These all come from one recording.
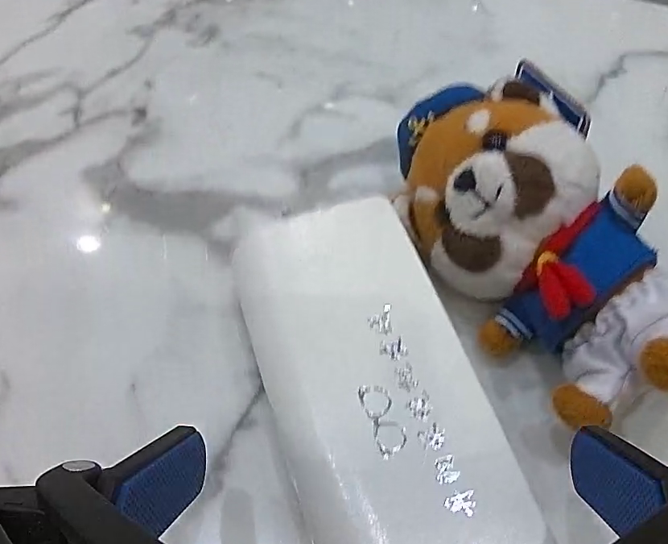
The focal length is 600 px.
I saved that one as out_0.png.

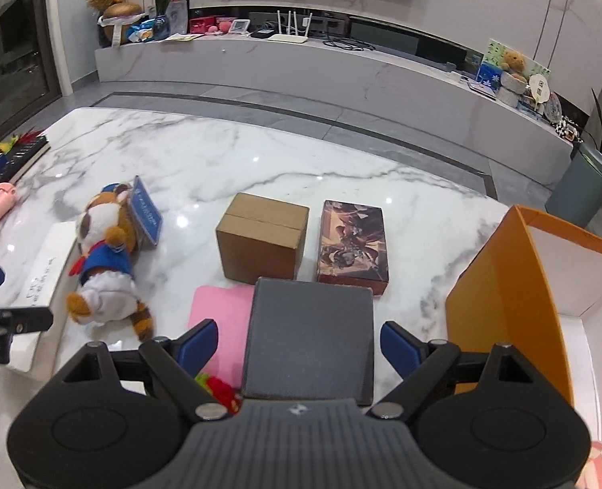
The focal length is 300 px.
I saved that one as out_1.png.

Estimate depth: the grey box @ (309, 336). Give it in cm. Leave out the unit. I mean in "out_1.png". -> 15.9
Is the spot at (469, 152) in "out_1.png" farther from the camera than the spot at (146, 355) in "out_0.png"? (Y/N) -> Y
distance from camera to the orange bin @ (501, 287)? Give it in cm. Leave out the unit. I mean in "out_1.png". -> 16.1
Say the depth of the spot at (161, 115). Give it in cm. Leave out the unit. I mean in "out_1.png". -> 44.3
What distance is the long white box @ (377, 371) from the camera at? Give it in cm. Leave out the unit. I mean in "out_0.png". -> 16.8
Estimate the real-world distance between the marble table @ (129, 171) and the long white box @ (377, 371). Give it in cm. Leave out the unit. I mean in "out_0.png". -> 16.5
